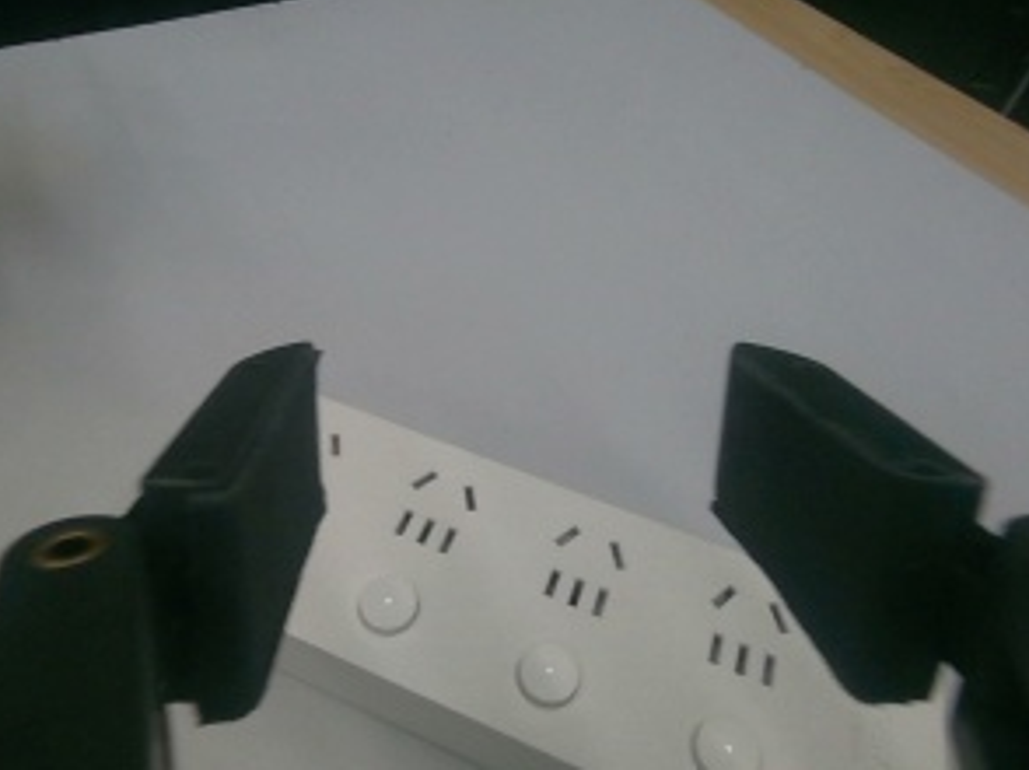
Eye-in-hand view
How far does the camera sit from the round white button at 547,673? (in meters) A rough figure will do. Use a full sentence.
Along the camera's viewing axis, the round white button at 547,673 is 0.18 m out.
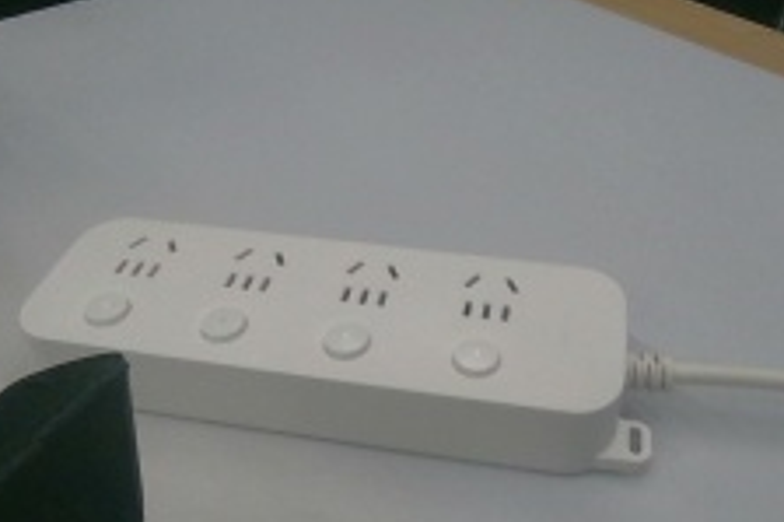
How far does the camera sit from the power strip at 397,348? (in meters) A rough figure will do. Use a full sentence.
Along the camera's viewing axis, the power strip at 397,348 is 0.24 m out.
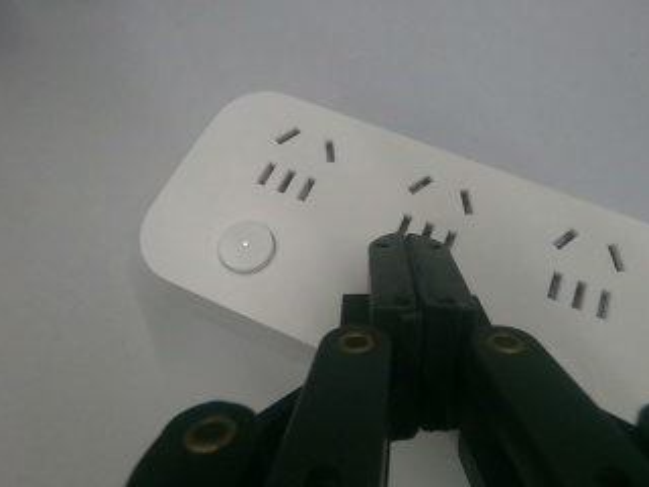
How far does the camera sit from the round white button at 248,242? (in meters) A rough figure will do. Use a full sentence.
Along the camera's viewing axis, the round white button at 248,242 is 0.12 m out.
